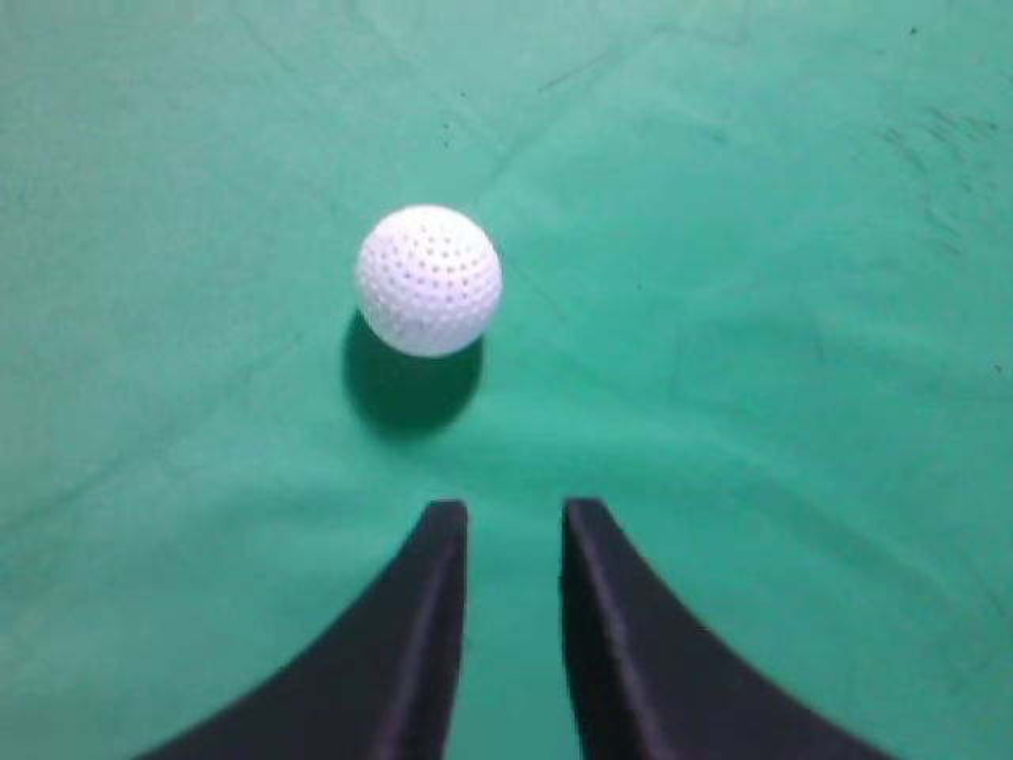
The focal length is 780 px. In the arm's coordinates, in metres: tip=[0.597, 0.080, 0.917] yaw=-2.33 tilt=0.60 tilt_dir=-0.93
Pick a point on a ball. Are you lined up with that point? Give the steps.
Ball: pixel (429, 281)
Spot straight below the gripper: (472, 545)
Offset right in the image ≈ -0.015 m
Offset up in the image ≈ 0.065 m
Image right, in the arm's axes = (cos(yaw), sin(yaw)) = (cos(-2.33), sin(-2.33)) = (-0.688, -0.725)
Image up, in the arm's axes = (-sin(yaw), cos(yaw)) = (0.725, -0.688)
Move = offset right × image right + offset up × image up = -0.015 × (-0.688, -0.725) + 0.065 × (0.725, -0.688) = (0.057, -0.034) m
Target = tip + move = (0.597, 0.080) + (0.057, -0.034) = (0.654, 0.046) m
Distance to move = √(0.057² + (-0.034)²) = 0.066 m
Lined up (within 0.02 m)? 0.066 ≥ 0.02, so no
